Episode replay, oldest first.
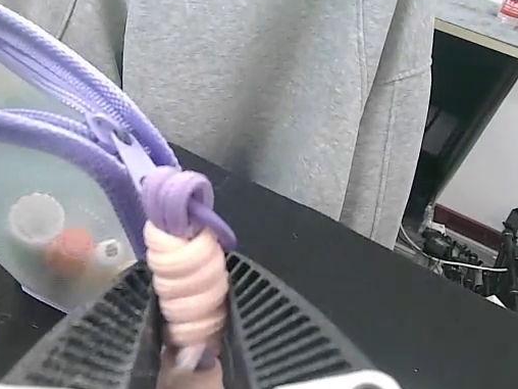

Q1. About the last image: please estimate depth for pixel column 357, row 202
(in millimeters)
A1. 476

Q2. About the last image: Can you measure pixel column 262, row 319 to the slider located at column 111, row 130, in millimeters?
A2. 68

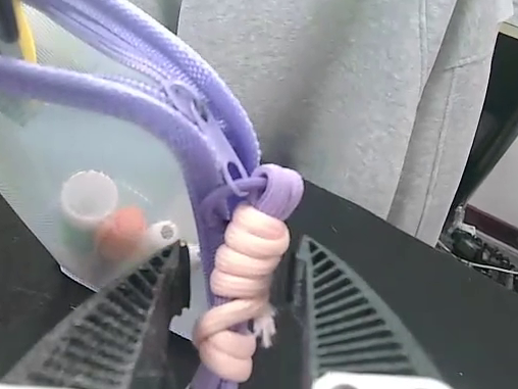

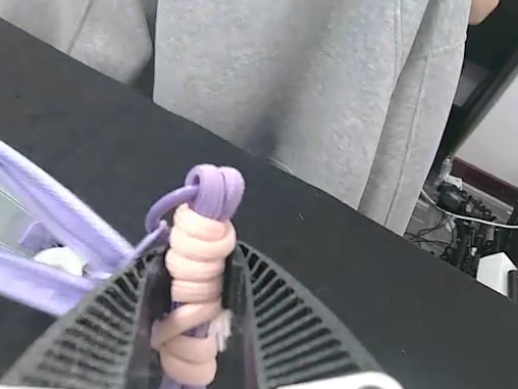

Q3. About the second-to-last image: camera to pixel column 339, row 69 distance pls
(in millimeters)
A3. 422

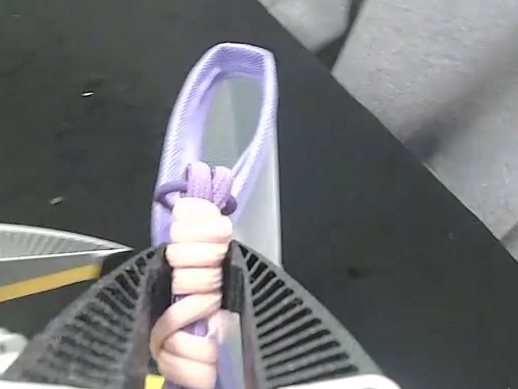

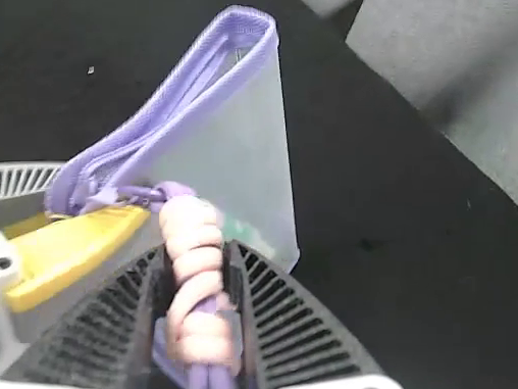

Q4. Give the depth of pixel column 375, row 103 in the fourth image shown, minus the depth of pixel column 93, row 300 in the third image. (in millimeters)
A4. 429

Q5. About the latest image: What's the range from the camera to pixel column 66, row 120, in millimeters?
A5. 367

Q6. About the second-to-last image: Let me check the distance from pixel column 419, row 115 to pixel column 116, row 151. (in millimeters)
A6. 327

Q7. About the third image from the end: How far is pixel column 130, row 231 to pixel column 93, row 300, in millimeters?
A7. 244

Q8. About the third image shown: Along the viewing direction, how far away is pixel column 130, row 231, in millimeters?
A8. 341

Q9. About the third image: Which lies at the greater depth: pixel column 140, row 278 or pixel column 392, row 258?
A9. pixel column 392, row 258

